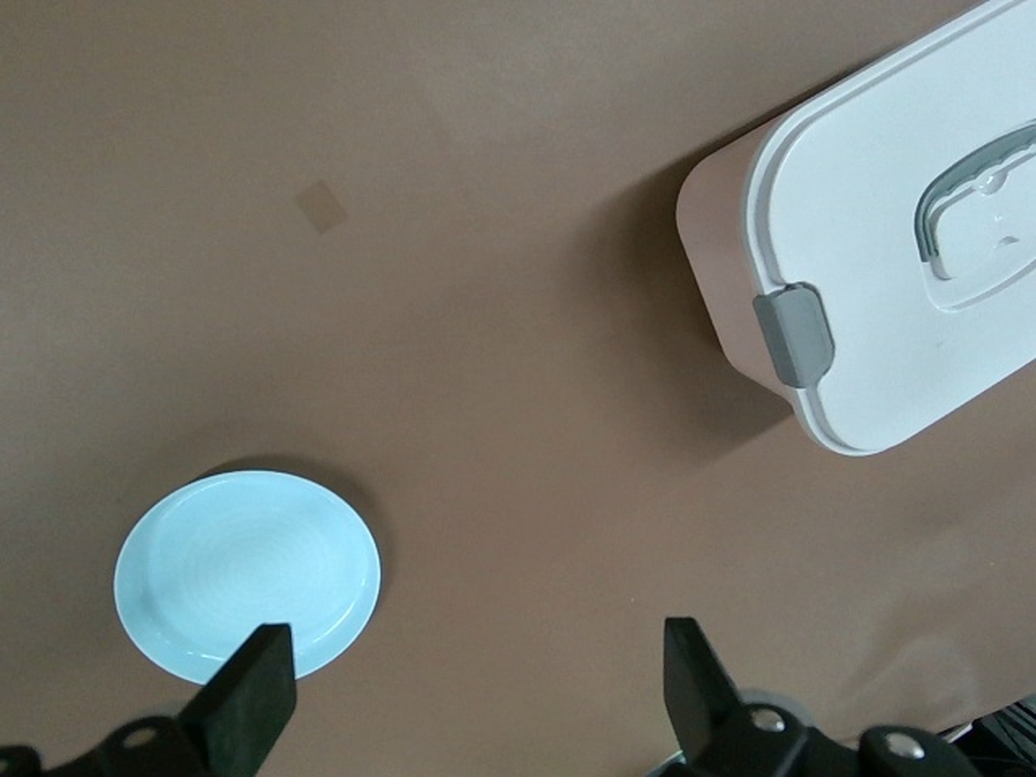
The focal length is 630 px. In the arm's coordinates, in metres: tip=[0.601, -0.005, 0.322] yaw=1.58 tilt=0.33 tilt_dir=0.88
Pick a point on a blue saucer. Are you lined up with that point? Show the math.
Blue saucer: pixel (245, 567)
Where the gripper would land: (395, 355)
Offset right in the image ~ -0.127 m
Offset up in the image ~ -0.157 m
Image right, in the arm's axes = (cos(yaw), sin(yaw)) = (cos(1.58), sin(1.58)) = (-0.009, 1.000)
Image up, in the arm's axes = (-sin(yaw), cos(yaw)) = (-1.000, -0.009)
Move = offset right * image right + offset up * image up = -0.127 * (-0.009, 1.000) + (-0.157) * (-1.000, -0.009) = (0.158, -0.126) m
Goal = tip + move = (0.601, -0.005) + (0.158, -0.126) = (0.759, -0.131) m
Length of the move = sqrt(0.158**2 + (-0.126)**2) = 0.202 m
Lined up (within 0.02 m)? 0.202 >= 0.02, so no
